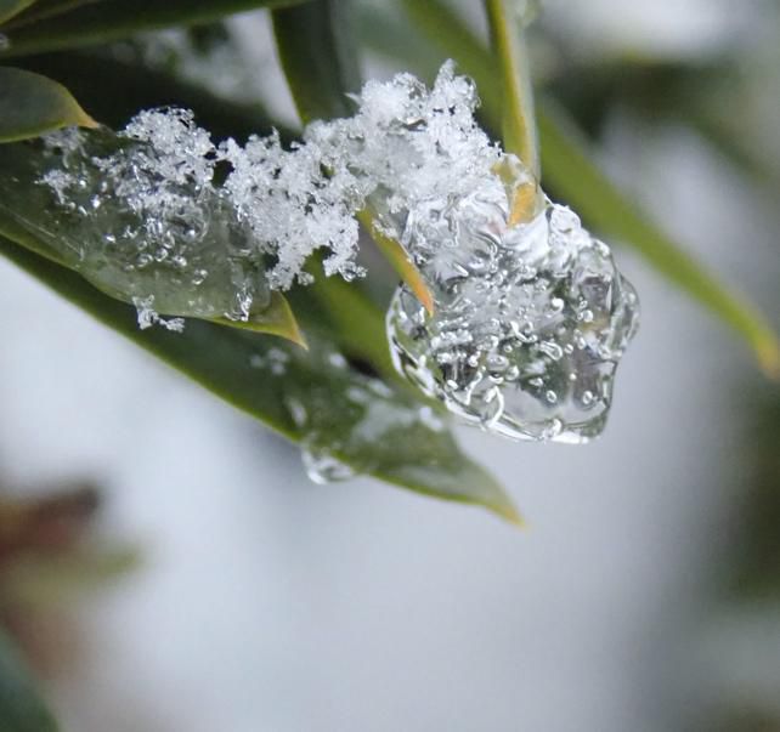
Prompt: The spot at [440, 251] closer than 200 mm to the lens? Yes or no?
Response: yes

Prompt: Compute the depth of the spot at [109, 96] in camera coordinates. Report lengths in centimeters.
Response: ~10.4 cm

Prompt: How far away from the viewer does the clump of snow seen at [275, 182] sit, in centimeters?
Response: ~8.8 cm

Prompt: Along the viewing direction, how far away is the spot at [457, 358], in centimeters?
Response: ~9.1 cm

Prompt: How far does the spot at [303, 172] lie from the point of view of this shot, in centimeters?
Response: ~8.8 cm

